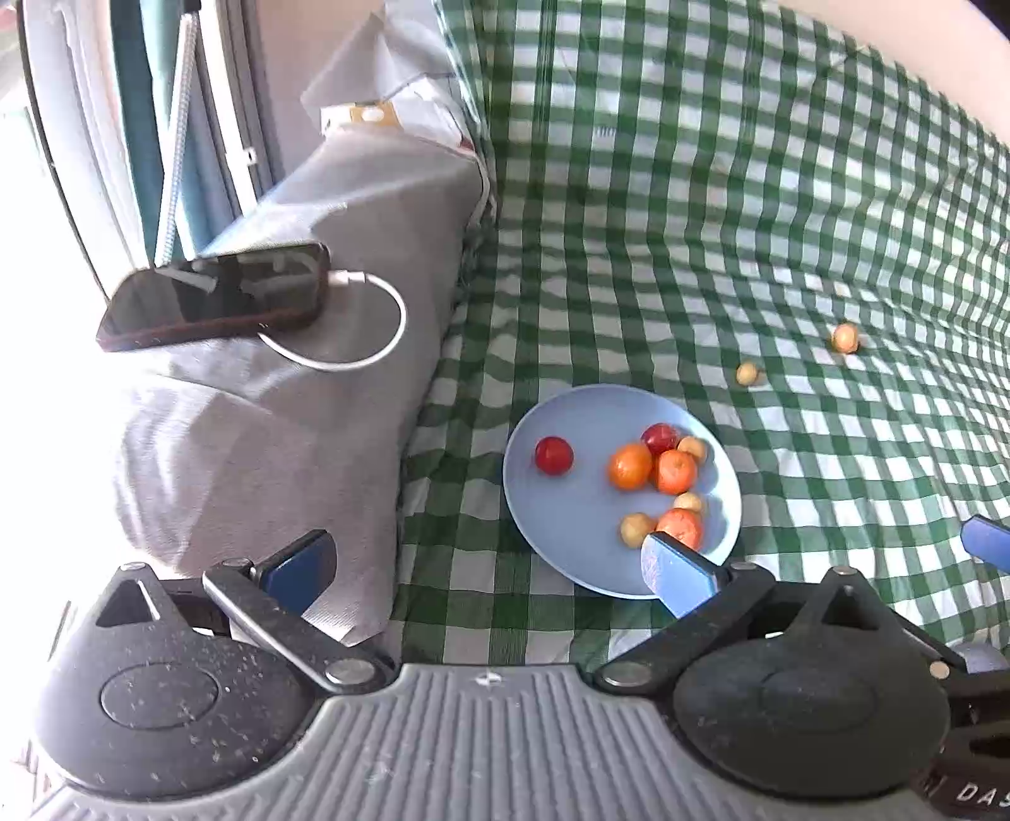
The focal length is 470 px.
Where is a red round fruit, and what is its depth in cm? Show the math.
Location: (552, 454)
Edges: (535, 452), (573, 460)
Size in the image = sqrt((573 - 535)^2 + (460 - 452)^2) = 39 px
Real size: about 3.0 cm
Depth = focal length * real size / size in the image = 470 * 3.0 / 39 = 36.2 cm
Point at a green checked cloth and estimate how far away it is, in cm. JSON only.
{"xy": [720, 180], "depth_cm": 54.8}
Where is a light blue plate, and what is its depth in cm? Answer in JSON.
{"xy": [569, 517], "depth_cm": 33.7}
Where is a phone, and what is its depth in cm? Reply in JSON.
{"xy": [261, 289], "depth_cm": 24.0}
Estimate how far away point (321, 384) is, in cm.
24.0
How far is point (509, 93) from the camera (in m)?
0.514
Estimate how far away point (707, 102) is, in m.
0.480
